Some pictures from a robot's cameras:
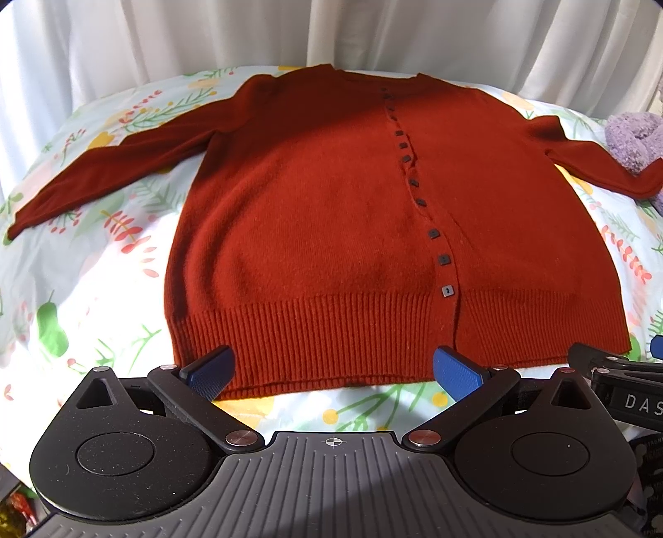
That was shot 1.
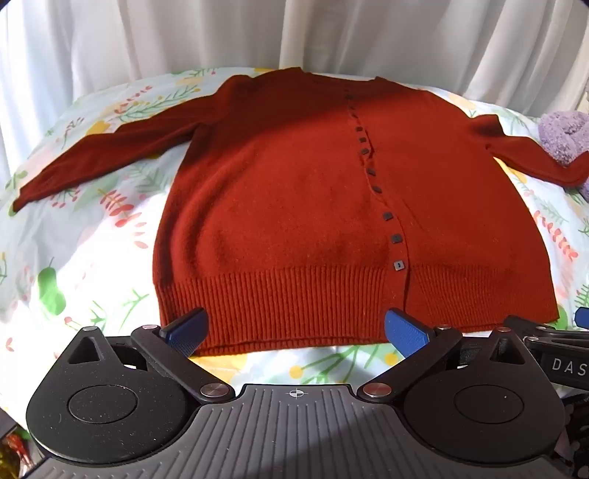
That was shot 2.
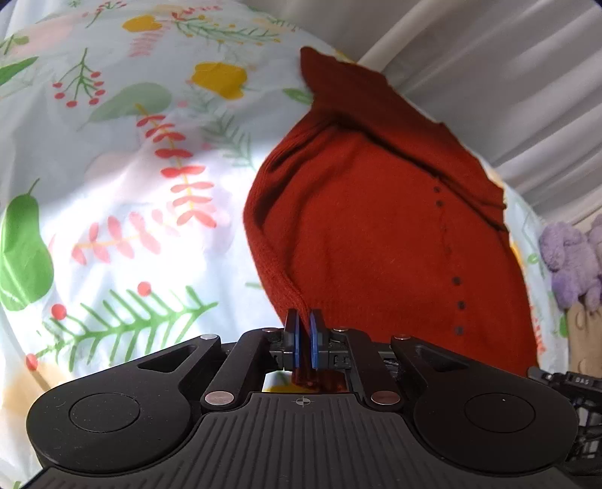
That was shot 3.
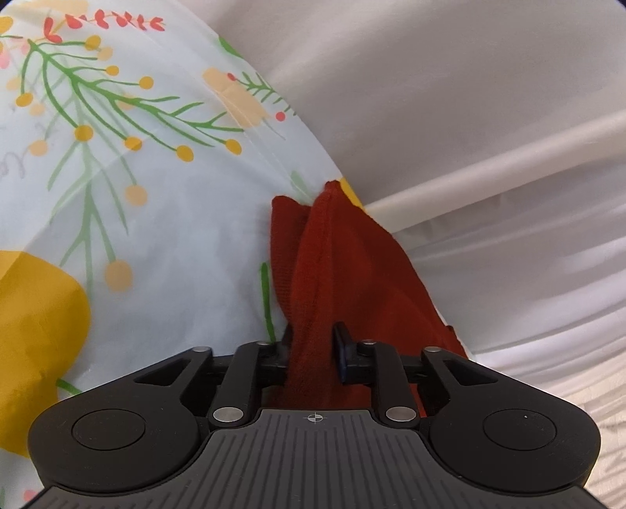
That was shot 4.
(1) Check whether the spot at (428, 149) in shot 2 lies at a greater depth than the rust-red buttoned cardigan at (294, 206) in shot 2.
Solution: Yes
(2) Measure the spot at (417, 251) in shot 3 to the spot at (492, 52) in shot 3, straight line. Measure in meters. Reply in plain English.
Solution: Close to 0.508 metres.
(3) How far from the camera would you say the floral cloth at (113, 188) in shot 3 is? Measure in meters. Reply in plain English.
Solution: I'd estimate 0.166 metres.
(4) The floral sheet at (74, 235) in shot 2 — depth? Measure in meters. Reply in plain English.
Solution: Approximately 0.262 metres.
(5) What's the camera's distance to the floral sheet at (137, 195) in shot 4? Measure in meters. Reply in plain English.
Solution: It's 0.117 metres away.
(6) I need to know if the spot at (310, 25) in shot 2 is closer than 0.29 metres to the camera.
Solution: No
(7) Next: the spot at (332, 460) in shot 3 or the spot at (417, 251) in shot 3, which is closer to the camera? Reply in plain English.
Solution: The spot at (332, 460) in shot 3 is in front.
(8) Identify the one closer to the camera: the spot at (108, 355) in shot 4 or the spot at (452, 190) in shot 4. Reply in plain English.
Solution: The spot at (108, 355) in shot 4 is in front.
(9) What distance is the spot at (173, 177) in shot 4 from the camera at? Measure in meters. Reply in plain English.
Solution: The spot at (173, 177) in shot 4 sits about 0.137 metres away.
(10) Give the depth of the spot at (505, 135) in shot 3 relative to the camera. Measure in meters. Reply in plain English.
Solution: It's about 0.533 metres away.
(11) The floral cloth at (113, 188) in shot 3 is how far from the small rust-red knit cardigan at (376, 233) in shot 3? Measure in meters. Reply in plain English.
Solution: Just about 0.218 metres.
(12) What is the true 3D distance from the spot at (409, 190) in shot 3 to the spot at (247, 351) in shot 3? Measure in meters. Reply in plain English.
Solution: Roughly 0.281 metres in a straight line.
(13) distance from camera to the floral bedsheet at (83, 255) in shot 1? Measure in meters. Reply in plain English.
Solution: The floral bedsheet at (83, 255) in shot 1 sits about 0.259 metres away.
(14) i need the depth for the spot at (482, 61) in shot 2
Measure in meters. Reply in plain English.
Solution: 0.445 metres or so.
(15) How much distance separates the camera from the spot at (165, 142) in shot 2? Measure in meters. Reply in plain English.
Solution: That's 0.351 metres.
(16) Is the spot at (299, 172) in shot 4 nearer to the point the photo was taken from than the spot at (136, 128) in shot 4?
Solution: No
